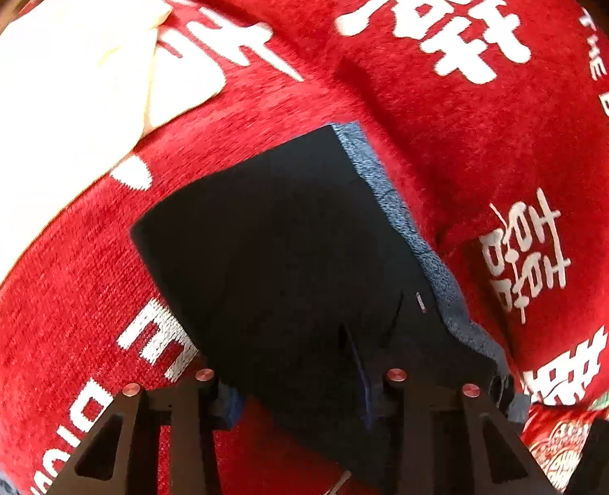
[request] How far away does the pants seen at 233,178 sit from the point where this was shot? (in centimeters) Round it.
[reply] Maybe 12 centimeters.
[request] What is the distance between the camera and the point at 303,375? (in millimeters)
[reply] Its depth is about 112 millimeters.
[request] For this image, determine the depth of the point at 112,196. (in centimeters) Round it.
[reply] That's 10 centimeters.
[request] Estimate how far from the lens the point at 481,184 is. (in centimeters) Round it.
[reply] Depth: 21 centimeters.
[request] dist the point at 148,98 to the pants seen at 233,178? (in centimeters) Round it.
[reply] Just about 9 centimeters.
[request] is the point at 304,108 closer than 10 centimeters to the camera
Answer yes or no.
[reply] No.
